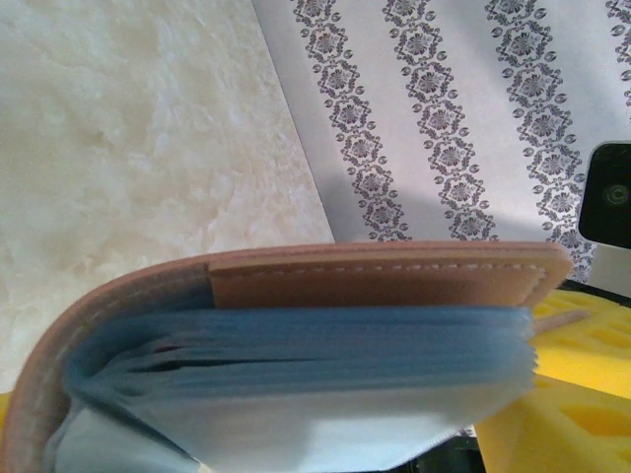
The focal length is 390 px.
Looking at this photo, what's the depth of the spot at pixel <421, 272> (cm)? 6.6 cm
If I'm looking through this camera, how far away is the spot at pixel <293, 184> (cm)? 53.3 cm
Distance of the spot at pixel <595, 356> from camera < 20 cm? Yes
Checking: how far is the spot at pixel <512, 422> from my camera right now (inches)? 3.0 in
